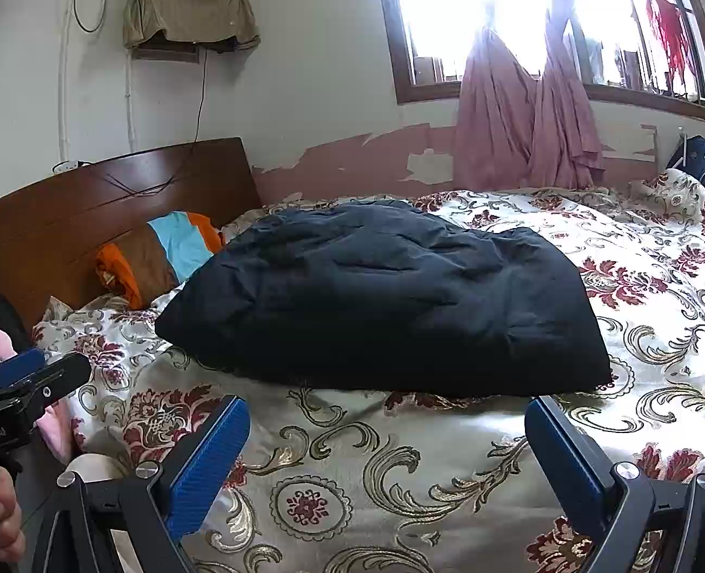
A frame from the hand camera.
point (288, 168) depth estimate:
1.750 meters
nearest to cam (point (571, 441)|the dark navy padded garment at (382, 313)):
point (571, 441)
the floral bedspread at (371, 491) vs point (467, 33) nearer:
the floral bedspread at (371, 491)
